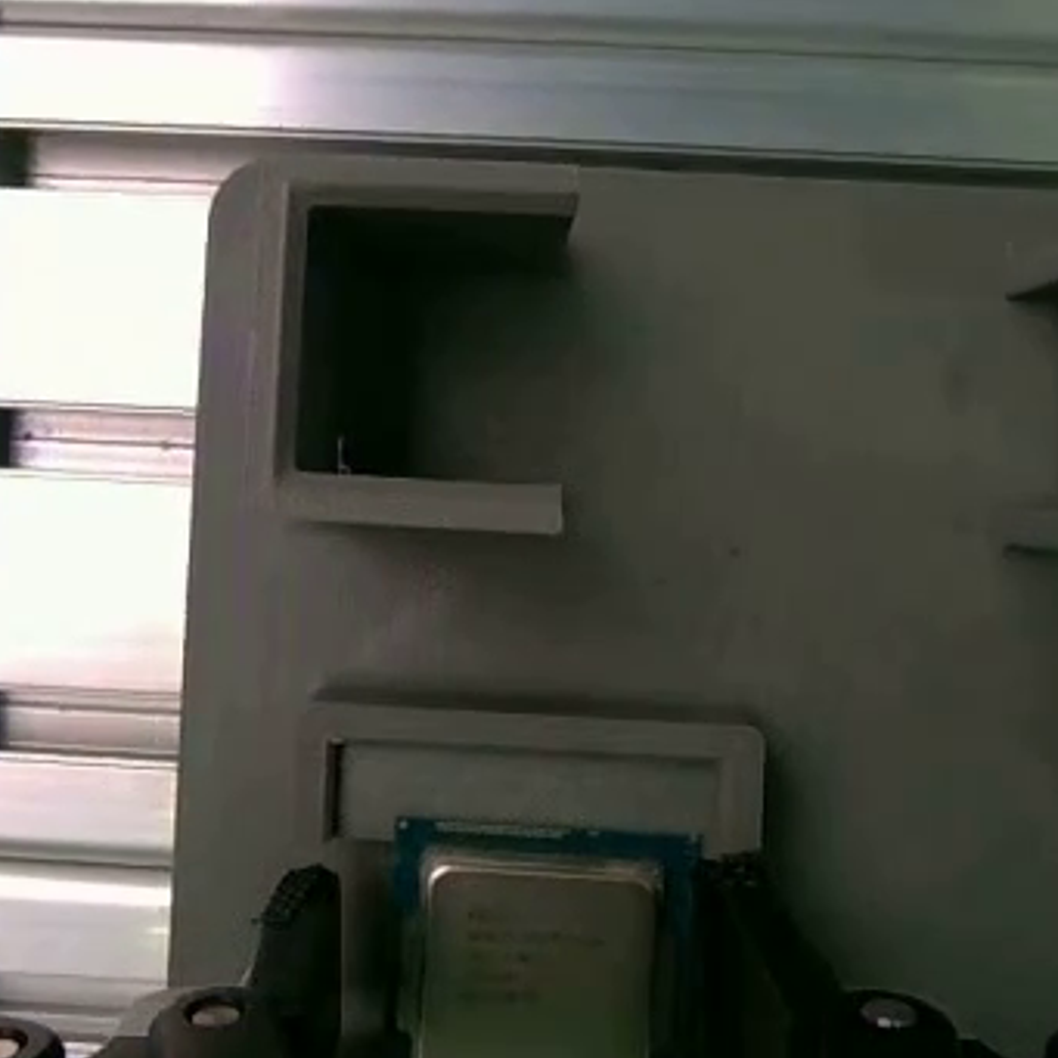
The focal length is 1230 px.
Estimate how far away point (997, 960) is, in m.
0.16
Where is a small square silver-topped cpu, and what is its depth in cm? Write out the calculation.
Location: (535, 1013)
Edge pixels: (421, 979), (653, 990)
Apparent size = √((653 − 421)² + (990 − 979)²) = 232 px
Physical size ≈ 2.8 cm
Depth = focal length × physical size ÷ apparent size = 1230 × 2.8 ÷ 232 = 14.8 cm
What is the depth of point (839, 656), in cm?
16.3
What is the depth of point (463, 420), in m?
0.17
